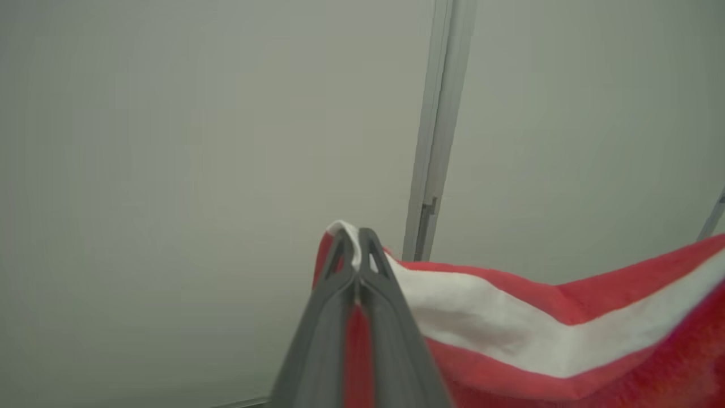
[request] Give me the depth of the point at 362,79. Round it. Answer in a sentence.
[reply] The point at 362,79 sits about 40 cm away.
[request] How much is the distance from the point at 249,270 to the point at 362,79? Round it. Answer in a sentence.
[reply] It comes to 35 cm.
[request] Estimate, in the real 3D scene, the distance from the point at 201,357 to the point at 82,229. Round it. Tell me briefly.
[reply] Roughly 29 cm in a straight line.
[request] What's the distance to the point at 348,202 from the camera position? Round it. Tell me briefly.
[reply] About 47 cm.
